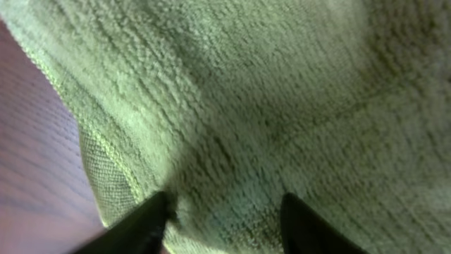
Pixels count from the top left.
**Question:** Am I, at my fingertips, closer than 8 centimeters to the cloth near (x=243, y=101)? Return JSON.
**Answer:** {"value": true}

